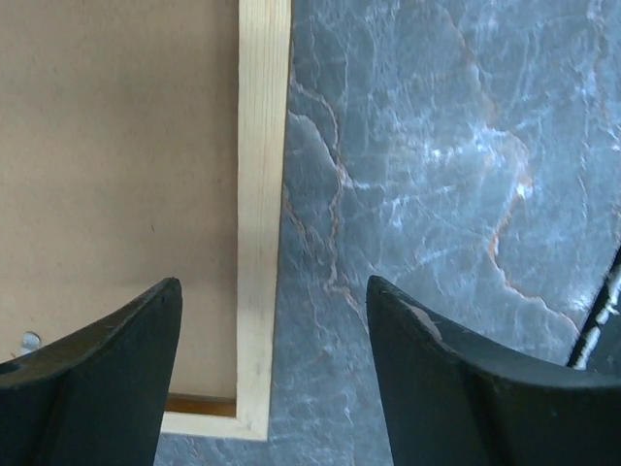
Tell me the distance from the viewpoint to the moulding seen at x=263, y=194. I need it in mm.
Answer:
About 152 millimetres.
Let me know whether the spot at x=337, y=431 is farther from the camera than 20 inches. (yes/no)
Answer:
No.
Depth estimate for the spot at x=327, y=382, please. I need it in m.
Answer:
About 0.207 metres.
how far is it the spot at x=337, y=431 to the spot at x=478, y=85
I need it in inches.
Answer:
About 7.0 inches.
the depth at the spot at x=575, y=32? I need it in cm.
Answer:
About 13.8 centimetres.
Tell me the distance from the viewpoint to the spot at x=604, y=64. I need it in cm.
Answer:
About 14.2 centimetres.
